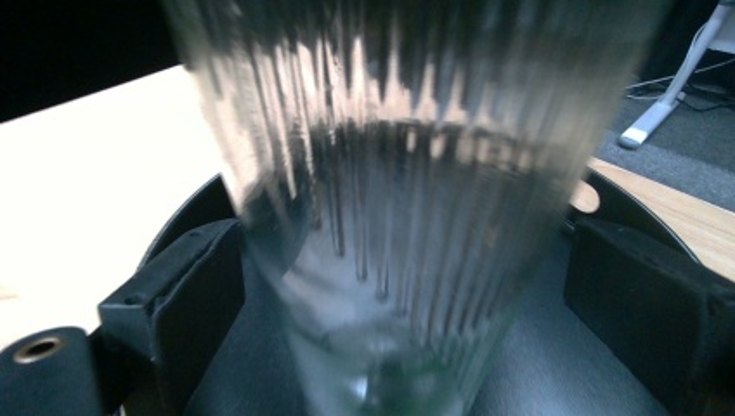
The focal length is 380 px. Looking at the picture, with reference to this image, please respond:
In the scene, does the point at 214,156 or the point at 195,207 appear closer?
the point at 195,207

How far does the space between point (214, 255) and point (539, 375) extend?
6.50 inches

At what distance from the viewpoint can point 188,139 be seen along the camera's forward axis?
313 millimetres

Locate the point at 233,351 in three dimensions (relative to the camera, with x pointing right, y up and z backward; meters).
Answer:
(-0.065, -0.070, -0.182)

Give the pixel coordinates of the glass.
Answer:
(408,217)

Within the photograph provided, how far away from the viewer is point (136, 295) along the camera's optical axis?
2.38 inches

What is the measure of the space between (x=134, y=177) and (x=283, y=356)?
0.620ft

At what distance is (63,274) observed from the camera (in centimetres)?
21.6

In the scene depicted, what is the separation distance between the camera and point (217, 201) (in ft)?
0.730

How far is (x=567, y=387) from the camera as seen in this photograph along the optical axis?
0.172m

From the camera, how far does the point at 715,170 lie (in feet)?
4.225

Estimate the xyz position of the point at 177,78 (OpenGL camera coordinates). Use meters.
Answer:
(-0.198, 0.135, -0.392)

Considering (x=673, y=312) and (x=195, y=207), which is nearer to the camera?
(x=673, y=312)

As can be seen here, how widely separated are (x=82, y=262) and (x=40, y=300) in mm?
27

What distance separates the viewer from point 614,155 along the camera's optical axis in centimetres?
134.5

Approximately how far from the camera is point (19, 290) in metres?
0.209

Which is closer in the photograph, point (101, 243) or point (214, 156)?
point (101, 243)

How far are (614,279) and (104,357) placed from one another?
0.306 ft
